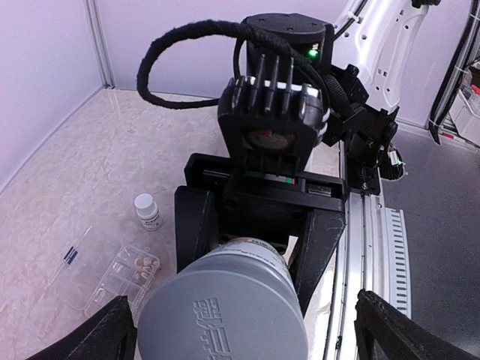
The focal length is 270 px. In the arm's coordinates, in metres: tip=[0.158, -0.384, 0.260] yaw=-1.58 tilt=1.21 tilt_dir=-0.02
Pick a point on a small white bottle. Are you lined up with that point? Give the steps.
Small white bottle: pixel (145, 205)
Where the gripper would land if lowered vertically: (244, 311)
Offset right in the picture ≈ -0.132 m
Offset up in the picture ≈ 0.199 m
Picture right, in the arm's axes = (cos(yaw), sin(yaw)) = (cos(-1.58), sin(-1.58)) = (-0.009, -1.000)
Picture up, in the arm's axes = (-sin(yaw), cos(yaw)) = (1.000, -0.009)
Move = offset right × picture right + offset up × picture up = -0.132 × (-0.009, -1.000) + 0.199 × (1.000, -0.009) = (0.200, 0.130) m
Goal = tip + move = (0.158, -0.384) + (0.200, 0.130) = (0.358, -0.254) m
Distance to move = √(0.200² + 0.130²) = 0.239 m
Lined up (within 0.02 m)? 0.239 ≥ 0.02, so no
